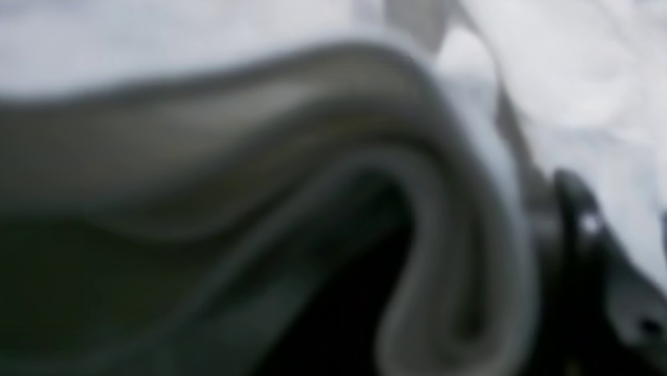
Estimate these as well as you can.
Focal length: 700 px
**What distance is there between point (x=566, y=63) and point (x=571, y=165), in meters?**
approx. 0.03 m

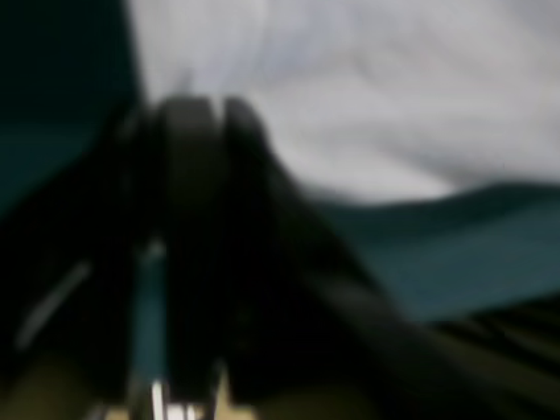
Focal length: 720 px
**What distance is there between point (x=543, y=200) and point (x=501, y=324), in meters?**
approx. 0.24 m

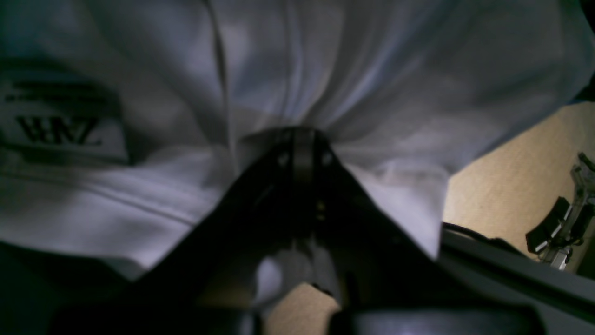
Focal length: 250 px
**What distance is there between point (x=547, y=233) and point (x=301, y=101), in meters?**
approx. 2.19 m

